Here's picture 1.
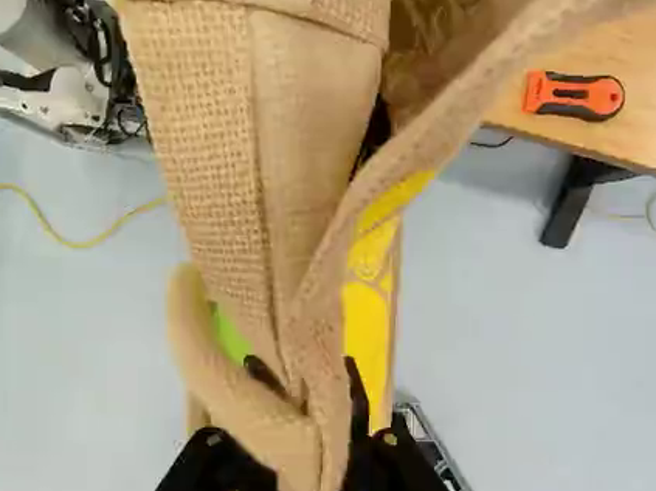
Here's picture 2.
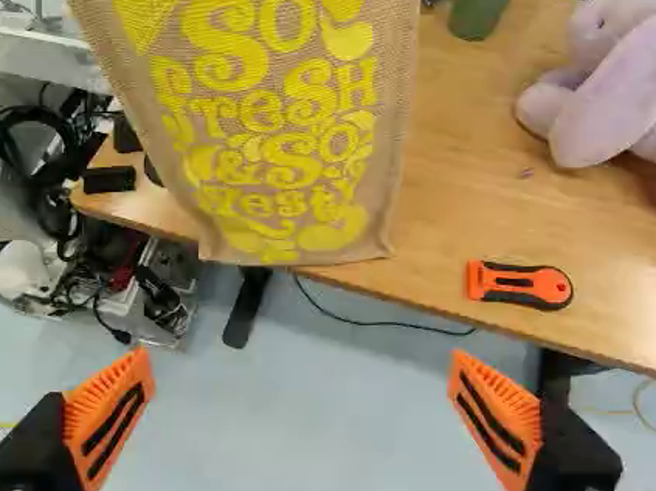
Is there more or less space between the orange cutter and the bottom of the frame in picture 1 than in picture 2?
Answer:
more
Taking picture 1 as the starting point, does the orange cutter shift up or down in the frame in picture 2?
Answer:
down
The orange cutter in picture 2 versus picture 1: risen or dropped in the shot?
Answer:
dropped
